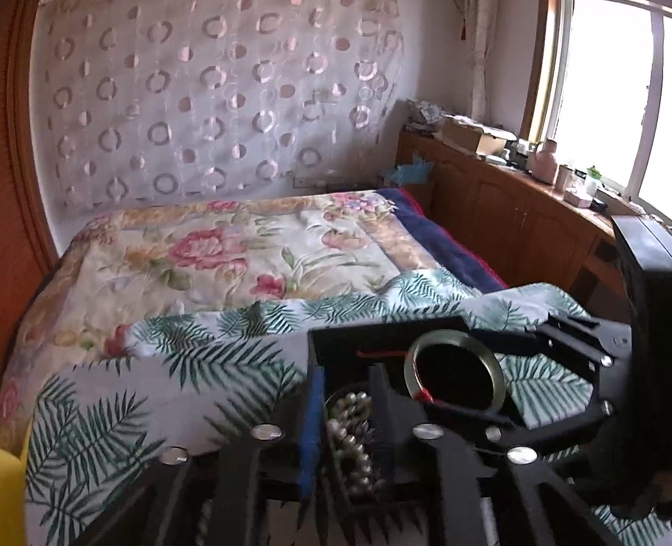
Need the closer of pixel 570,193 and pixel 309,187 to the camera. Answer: pixel 570,193
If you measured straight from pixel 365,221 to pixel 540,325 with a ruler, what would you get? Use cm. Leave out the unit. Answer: 102.9
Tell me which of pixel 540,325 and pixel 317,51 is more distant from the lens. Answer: pixel 317,51
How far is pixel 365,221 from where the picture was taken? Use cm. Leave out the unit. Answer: 117.5
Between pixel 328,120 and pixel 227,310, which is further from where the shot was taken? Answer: pixel 328,120
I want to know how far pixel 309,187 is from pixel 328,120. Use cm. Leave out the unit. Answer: 47.0
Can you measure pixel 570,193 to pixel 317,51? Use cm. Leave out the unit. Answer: 158.3
